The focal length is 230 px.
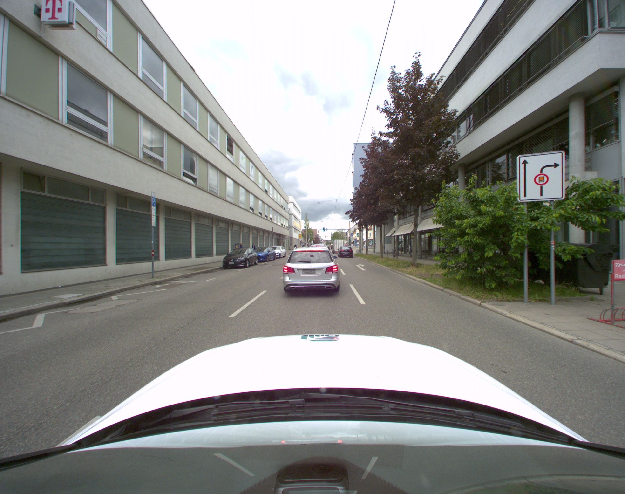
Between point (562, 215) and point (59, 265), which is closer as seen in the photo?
point (562, 215)

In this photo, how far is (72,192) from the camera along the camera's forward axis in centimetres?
1074

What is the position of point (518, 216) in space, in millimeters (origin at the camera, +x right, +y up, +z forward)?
(4927, 711, 5707)

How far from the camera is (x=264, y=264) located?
20.4m

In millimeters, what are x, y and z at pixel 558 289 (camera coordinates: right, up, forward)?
(6911, -1243, 6691)

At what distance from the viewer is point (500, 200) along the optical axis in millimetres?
5783

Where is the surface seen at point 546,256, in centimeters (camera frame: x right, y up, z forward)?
(709, -32, 723)

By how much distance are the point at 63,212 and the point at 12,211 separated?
4.99ft

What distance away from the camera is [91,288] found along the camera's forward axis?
8361mm

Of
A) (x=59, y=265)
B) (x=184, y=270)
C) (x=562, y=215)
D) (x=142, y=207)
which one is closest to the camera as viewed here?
(x=562, y=215)

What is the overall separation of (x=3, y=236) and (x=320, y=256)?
32.1 feet

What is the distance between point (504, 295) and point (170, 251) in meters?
17.1

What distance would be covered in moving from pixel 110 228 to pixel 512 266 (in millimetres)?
16405

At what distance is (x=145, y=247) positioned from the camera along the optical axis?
43.1ft

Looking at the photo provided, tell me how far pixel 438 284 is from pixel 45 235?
14.2 metres

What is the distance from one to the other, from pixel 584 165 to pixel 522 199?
6696 millimetres

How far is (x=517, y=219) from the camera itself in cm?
593

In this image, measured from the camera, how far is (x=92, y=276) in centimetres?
994

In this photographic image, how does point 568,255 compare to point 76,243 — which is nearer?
point 568,255

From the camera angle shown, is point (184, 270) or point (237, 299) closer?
point (237, 299)

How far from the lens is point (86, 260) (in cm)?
976

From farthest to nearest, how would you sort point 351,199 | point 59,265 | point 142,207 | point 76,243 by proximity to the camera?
point 351,199
point 142,207
point 76,243
point 59,265

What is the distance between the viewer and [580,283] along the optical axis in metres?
6.53
